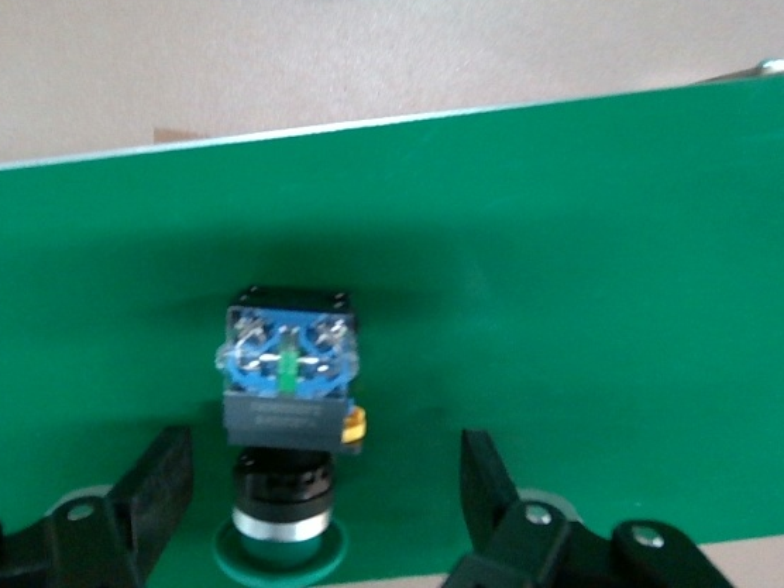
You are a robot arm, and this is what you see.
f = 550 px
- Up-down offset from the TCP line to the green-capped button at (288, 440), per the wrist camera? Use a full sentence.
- For the arm to point straight at the green-capped button at (288, 440), its up/down shift in the gripper's own frame is 0.013 meters up.
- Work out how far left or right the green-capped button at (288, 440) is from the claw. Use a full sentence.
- To be in line with the green-capped button at (288, 440), the fingertips should slide 0.010 meters left.
